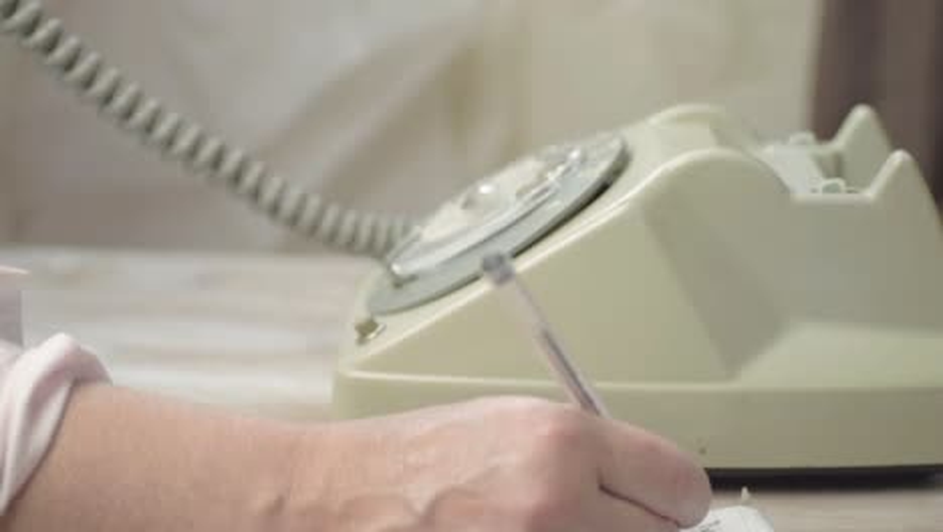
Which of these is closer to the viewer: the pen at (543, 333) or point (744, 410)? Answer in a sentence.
Comparing the pen at (543, 333) with point (744, 410), the nearer to the camera is the pen at (543, 333).
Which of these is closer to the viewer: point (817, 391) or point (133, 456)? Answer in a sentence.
Comparing point (817, 391) with point (133, 456), the nearer to the camera is point (133, 456).
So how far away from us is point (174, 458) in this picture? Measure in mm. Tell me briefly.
Measured from the camera, point (174, 458) is 887 millimeters away.
